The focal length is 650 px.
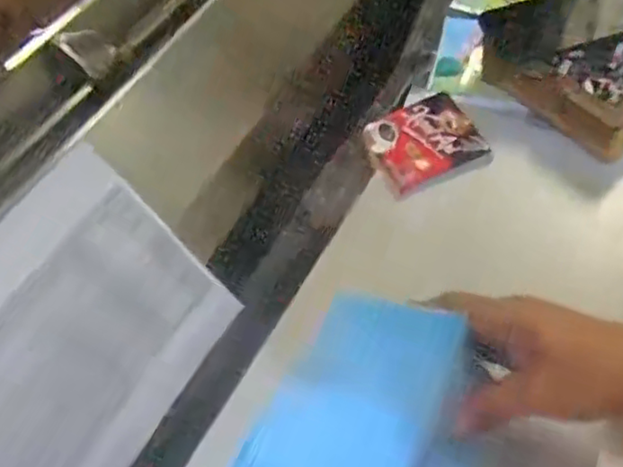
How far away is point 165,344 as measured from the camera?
550mm

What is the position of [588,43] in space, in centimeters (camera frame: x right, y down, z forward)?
(24.7, -17.0, 54.9)

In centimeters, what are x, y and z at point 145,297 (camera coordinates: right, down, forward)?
(-12.4, 4.9, 53.2)

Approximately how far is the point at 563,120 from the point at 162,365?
1.281 ft

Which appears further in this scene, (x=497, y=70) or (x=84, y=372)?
(x=497, y=70)

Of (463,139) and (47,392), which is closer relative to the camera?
(47,392)

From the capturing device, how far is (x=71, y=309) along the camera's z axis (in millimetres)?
496

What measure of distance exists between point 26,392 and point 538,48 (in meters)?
0.491

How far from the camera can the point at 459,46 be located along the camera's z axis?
0.642 m

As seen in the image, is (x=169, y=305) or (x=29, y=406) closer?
(x=29, y=406)

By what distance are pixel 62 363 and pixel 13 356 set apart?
0.114 ft

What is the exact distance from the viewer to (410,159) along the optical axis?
1.861ft

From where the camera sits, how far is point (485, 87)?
1.993 feet

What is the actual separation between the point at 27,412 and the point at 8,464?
34 millimetres

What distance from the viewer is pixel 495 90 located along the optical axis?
604 mm

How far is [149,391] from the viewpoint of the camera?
545 mm

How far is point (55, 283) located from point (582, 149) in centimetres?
42.8

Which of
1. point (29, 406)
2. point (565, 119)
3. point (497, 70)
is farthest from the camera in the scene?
point (497, 70)

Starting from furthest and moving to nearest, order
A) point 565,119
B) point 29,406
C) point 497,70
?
point 497,70, point 565,119, point 29,406

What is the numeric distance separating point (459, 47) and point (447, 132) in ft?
0.410

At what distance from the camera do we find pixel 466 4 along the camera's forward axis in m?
0.685

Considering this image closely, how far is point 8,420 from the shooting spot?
1.560 ft

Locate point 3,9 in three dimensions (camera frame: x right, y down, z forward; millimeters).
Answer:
(-385, -286, 892)
